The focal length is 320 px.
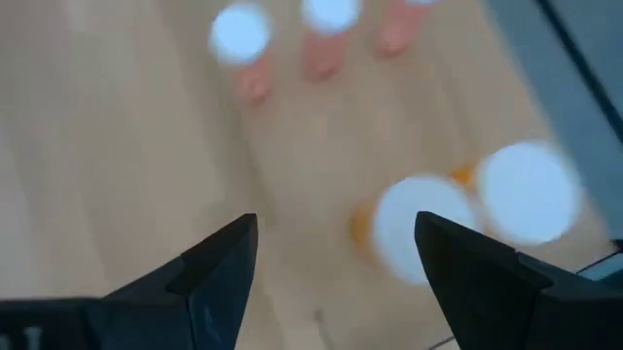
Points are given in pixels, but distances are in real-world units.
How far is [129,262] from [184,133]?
145 mm

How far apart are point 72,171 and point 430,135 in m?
0.355

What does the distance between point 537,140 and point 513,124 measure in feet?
0.064

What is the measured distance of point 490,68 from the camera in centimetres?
22.1

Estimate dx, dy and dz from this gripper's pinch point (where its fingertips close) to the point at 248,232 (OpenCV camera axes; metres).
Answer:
(-0.028, -0.002, -0.020)

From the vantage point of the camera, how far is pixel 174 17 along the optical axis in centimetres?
37.1

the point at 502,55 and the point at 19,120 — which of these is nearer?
the point at 502,55

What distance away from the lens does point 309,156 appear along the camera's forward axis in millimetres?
202

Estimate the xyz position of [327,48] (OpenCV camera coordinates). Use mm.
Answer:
(10, -70, 177)

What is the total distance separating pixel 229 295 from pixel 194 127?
304 millimetres

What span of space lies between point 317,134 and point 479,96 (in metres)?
0.116

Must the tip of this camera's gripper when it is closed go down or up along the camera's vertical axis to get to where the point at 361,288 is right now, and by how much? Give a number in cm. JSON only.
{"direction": "down", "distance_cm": 5.1}

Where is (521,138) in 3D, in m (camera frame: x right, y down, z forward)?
(0.144, -0.023, 0.214)

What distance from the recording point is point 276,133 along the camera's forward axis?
0.203 meters

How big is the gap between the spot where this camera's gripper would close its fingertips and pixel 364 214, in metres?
0.092

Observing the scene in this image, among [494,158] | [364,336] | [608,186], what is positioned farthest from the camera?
[608,186]

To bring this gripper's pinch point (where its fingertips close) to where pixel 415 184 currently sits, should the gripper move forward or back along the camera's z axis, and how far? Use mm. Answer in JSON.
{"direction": "forward", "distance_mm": 29}

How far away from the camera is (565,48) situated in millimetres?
1147

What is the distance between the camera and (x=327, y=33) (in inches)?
6.25

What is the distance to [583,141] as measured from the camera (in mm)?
1094

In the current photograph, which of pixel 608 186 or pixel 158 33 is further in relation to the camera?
pixel 608 186

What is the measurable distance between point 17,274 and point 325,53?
36.8 cm

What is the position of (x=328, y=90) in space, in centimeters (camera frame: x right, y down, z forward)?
(1.2, -5.4, 21.1)

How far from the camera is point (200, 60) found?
36.4cm

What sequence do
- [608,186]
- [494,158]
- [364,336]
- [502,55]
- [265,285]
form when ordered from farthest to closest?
[608,186], [265,285], [502,55], [364,336], [494,158]

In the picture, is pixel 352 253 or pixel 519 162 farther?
pixel 352 253

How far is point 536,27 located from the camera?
1.150 m
